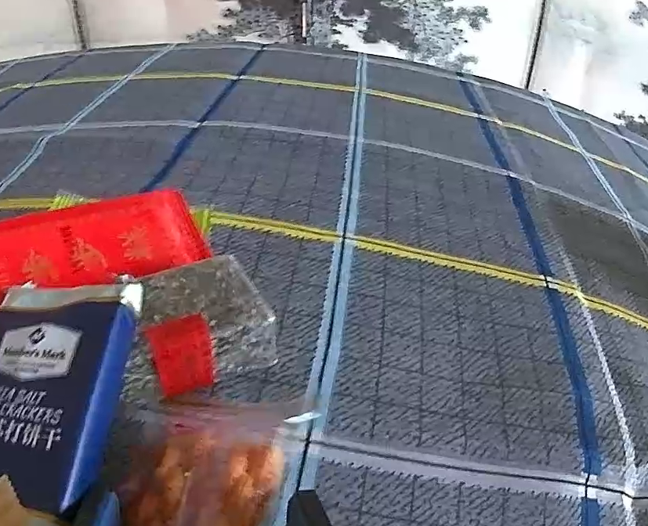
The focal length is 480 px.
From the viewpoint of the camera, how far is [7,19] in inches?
33.39

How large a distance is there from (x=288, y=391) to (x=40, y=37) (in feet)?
3.69

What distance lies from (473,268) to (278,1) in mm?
829

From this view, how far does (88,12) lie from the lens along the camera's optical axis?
0.88m

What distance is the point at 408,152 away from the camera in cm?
31.2

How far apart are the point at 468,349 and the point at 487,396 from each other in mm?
22

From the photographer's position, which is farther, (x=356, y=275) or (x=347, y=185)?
(x=347, y=185)

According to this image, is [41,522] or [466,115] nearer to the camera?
[41,522]

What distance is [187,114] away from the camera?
12.91 inches

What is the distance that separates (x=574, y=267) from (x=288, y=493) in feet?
0.66

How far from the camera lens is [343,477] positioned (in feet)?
0.45

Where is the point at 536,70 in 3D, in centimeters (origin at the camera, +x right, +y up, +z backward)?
(49.1, 44.6, -94.7)

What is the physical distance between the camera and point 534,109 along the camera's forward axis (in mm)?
453

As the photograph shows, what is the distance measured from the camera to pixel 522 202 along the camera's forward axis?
0.937 feet

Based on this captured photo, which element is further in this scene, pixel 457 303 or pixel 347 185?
pixel 347 185

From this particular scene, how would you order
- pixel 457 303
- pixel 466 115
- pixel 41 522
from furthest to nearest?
pixel 466 115 > pixel 457 303 > pixel 41 522

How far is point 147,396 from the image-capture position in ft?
0.47

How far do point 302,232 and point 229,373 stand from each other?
0.09 m

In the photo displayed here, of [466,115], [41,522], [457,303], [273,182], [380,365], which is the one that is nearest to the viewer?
[41,522]

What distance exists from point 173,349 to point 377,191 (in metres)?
0.16

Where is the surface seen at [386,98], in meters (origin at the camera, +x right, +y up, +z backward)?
(0.058, 0.140, -0.391)

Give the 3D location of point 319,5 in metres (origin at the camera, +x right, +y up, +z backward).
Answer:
(0.023, 0.511, -0.858)

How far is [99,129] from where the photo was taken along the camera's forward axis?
1.011 feet
